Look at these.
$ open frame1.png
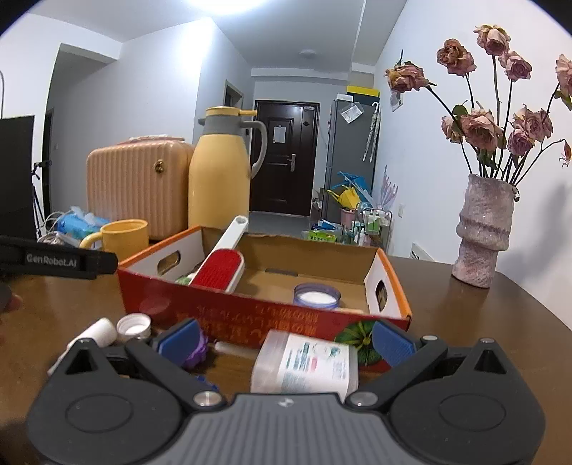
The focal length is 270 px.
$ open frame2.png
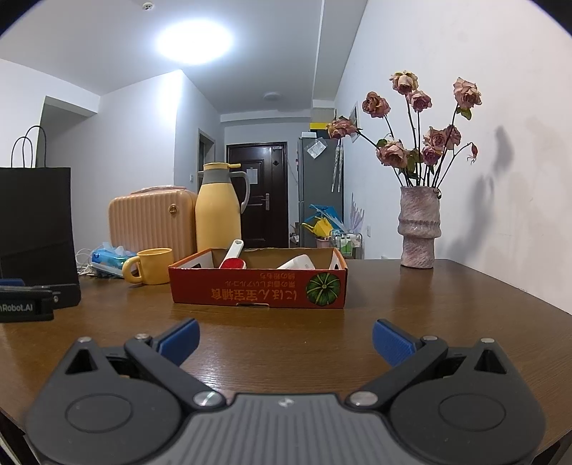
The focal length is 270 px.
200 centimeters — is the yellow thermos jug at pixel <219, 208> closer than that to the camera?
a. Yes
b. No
a

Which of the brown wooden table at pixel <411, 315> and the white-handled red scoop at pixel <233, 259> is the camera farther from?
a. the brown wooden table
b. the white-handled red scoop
b

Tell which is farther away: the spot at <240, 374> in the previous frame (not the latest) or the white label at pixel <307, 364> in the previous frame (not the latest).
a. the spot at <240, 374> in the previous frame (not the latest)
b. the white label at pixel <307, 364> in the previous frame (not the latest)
a

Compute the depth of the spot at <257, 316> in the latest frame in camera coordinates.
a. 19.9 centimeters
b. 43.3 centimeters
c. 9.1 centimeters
b

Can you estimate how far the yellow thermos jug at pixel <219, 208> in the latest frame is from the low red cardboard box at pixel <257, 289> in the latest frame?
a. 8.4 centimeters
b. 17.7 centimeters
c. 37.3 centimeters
c

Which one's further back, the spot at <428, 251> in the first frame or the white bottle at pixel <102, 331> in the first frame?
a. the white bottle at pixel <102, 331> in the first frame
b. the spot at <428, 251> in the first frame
b

